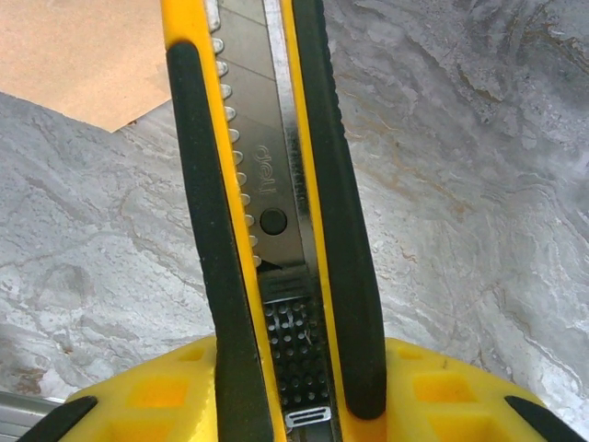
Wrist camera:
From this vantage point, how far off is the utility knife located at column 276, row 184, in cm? about 7.6 cm
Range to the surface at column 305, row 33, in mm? about 69 mm
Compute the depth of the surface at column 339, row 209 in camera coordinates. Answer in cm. about 7.1 cm
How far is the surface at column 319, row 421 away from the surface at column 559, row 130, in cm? about 27.4 cm
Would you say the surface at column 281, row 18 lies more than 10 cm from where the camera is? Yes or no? no
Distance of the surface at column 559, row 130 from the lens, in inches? about 10.0 in
